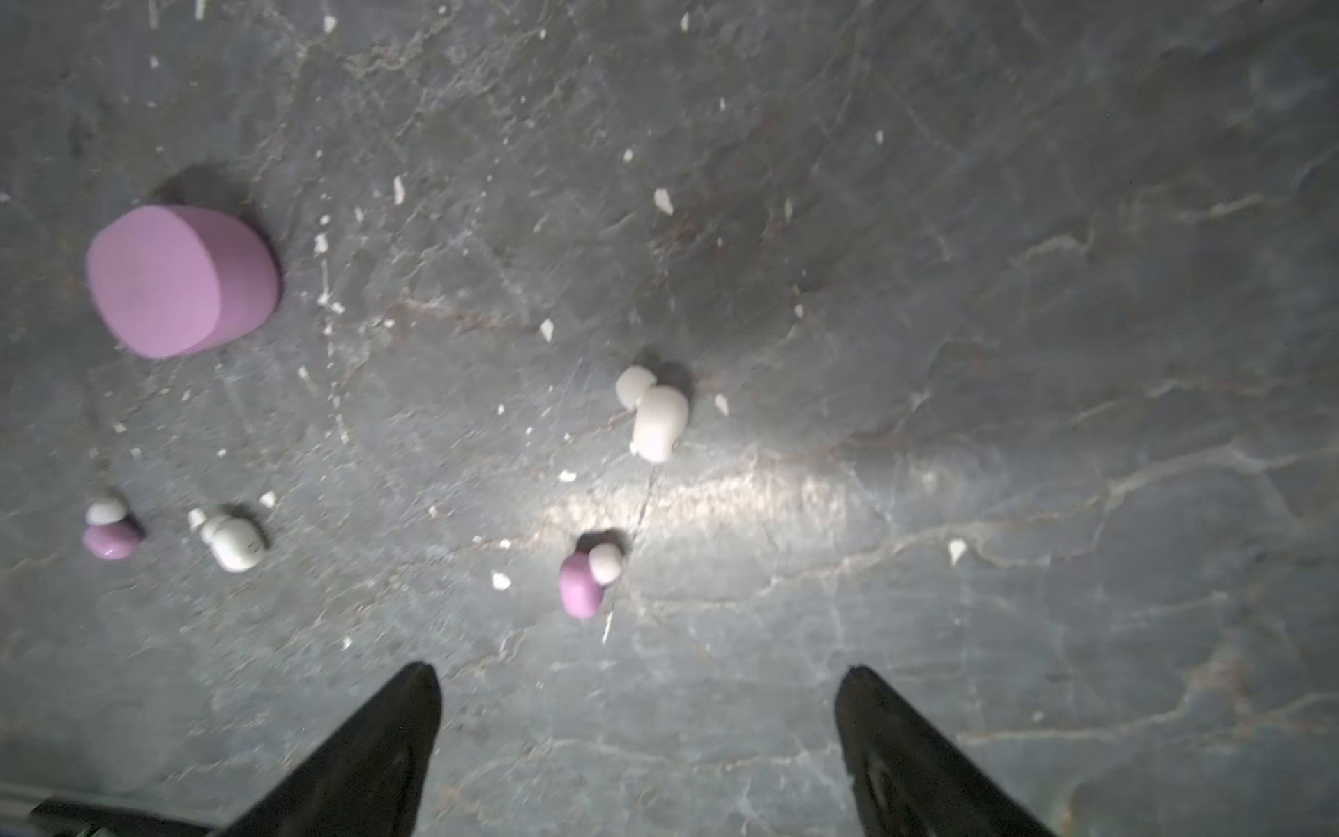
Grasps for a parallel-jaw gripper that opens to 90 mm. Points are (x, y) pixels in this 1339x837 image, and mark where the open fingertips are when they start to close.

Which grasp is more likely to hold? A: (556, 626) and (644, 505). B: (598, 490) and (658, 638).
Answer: A

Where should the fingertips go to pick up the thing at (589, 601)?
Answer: [[543, 536], [641, 598]]

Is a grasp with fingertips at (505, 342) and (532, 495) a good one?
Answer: No

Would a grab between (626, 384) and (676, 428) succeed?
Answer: No

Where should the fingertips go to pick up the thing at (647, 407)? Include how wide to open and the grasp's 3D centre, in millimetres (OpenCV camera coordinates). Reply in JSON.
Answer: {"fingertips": [[580, 437], [752, 371]], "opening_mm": 59, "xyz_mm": [5, -4, 145]}

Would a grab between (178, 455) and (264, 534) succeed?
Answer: No

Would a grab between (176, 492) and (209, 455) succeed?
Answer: No

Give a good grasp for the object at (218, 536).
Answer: [[234, 579], [256, 485]]

